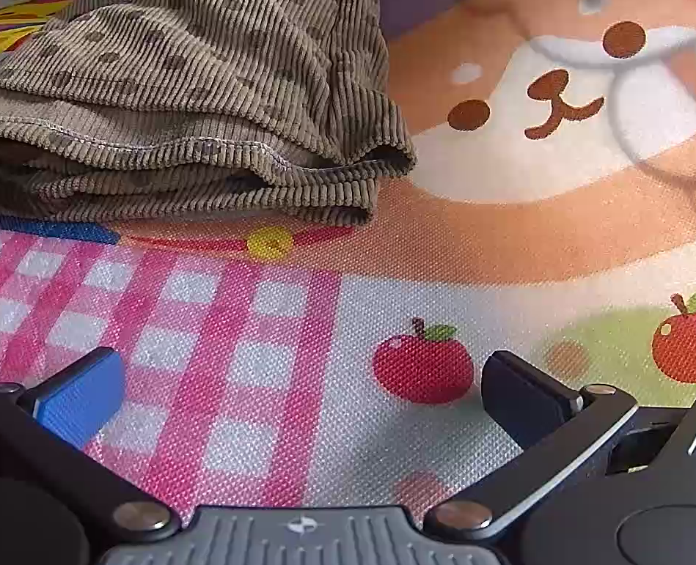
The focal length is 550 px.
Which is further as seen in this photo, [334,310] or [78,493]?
[334,310]

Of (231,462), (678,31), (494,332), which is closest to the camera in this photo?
(231,462)

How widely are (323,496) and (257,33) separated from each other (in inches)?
7.88

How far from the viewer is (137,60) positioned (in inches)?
8.27

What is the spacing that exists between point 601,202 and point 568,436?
0.441 ft

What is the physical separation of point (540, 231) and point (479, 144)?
58mm

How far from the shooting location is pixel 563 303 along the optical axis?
172 millimetres

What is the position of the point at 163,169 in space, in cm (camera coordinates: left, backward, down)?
(7.0, -19.6, -4.2)

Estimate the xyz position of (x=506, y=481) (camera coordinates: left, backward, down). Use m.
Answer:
(-0.021, -0.068, 0.027)

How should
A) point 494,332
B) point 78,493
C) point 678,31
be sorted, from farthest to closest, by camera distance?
point 678,31 → point 494,332 → point 78,493

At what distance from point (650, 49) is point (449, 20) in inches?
4.97

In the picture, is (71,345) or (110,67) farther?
(110,67)

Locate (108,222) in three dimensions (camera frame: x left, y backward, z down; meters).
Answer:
(0.093, -0.200, -0.022)

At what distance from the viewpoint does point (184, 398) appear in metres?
0.148

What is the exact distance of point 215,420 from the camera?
145mm

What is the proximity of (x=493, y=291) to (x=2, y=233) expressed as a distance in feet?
0.622

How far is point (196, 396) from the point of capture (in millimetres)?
149

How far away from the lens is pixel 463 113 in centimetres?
25.0

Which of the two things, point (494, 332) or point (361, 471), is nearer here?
point (361, 471)

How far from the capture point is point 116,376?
0.439 feet

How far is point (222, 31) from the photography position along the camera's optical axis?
0.759 feet

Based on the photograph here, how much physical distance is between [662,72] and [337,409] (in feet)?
0.612

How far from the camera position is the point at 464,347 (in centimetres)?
16.7
